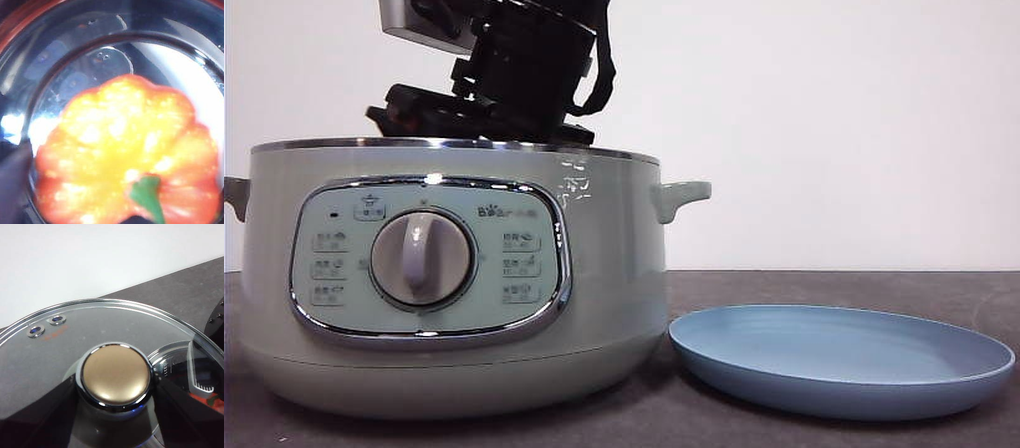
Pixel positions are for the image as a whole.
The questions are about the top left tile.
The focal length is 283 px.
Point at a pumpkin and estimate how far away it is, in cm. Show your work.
Location: (127, 155)
Edge pixels: (36, 156), (218, 156)
Size in pixels = 218 - 36 = 182 px
Physical size: about 7.1 cm
Distance = focal length * physical size / size in pixels = 283 * 7.1 / 182 = 11.0 cm
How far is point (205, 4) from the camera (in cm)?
16.4
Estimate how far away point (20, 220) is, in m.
0.15
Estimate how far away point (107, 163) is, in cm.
10.8
